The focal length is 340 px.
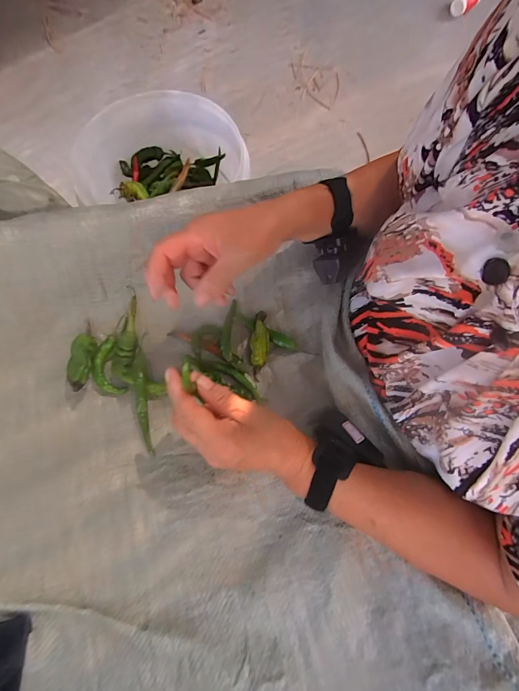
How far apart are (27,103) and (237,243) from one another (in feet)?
4.705

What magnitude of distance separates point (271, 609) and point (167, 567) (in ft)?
0.358

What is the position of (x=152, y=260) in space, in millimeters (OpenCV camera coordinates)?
(-92, -74, 294)

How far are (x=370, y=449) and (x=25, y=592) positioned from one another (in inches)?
13.85

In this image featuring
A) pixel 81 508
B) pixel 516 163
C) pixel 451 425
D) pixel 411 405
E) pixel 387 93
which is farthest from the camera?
pixel 387 93

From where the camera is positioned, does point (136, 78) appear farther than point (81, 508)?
Yes

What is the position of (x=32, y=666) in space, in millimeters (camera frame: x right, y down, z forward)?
(-199, 282, 299)

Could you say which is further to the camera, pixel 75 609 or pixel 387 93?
pixel 387 93

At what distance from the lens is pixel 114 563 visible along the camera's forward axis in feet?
1.098

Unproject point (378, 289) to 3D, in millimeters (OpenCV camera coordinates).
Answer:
(111, -52, 317)

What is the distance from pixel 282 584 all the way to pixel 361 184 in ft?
1.365

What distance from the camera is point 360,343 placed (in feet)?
1.242

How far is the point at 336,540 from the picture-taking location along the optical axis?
13.31 inches

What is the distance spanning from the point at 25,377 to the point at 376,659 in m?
0.454

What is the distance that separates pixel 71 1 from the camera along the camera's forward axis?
1493 mm

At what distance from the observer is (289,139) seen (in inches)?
44.48

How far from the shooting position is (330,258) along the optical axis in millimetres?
367

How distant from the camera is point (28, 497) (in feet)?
1.129

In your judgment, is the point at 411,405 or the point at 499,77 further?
the point at 411,405

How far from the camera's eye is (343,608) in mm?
321

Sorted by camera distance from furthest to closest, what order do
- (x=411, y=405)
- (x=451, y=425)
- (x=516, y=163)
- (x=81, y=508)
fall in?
(x=81, y=508) > (x=411, y=405) > (x=451, y=425) > (x=516, y=163)

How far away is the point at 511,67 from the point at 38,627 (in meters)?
0.565

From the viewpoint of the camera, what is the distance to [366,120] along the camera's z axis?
3.744 ft
